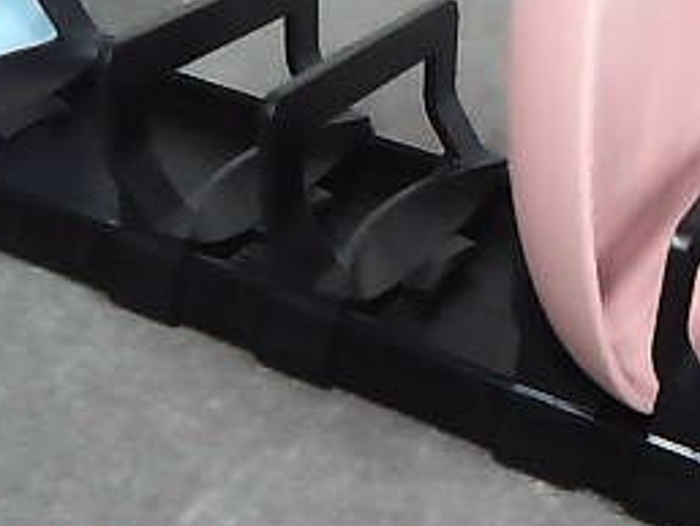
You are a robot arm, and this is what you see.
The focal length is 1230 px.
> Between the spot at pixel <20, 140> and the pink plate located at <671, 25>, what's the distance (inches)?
8.8 inches
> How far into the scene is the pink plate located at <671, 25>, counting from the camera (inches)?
13.8 inches
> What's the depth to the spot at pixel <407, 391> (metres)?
0.327 metres
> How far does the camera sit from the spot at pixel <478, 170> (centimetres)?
40.0 centimetres
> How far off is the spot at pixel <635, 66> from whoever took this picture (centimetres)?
33.6 centimetres
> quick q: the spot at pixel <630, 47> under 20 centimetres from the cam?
no
